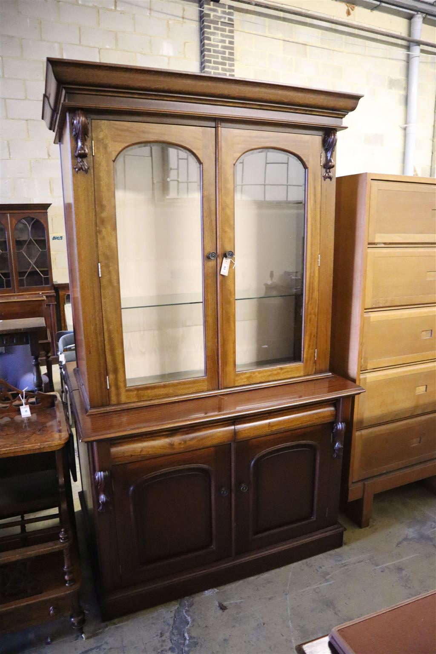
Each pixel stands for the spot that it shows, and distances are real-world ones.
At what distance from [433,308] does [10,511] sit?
7.44ft

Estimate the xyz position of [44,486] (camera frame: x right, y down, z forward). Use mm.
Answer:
(-743, 681, 1858)

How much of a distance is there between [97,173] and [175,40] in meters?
3.67

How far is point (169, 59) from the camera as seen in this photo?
4395 mm

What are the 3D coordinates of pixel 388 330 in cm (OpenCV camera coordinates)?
(85, 2, 218)

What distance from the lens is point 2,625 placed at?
1577mm

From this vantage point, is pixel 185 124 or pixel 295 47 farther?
pixel 295 47

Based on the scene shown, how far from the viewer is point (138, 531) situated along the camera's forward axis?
1729 millimetres

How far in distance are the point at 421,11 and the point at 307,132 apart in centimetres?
464

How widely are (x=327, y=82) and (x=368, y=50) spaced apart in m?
0.64

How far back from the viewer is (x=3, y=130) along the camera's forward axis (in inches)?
170

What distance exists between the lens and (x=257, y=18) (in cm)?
453

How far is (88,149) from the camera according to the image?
1.50 metres

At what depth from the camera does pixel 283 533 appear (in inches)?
79.3

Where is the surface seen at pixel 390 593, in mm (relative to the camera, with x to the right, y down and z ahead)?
(752, 1163, 1896)

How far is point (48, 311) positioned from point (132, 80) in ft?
13.0

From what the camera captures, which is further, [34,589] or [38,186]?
[38,186]

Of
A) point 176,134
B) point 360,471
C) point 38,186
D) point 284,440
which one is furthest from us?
point 38,186

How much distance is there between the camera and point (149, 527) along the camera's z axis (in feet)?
5.73

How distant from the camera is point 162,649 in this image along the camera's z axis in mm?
1633

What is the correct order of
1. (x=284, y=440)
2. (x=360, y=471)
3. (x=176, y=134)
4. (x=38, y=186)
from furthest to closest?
1. (x=38, y=186)
2. (x=360, y=471)
3. (x=284, y=440)
4. (x=176, y=134)

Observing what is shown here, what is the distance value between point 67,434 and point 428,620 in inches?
48.1

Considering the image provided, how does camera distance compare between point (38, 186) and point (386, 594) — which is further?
point (38, 186)
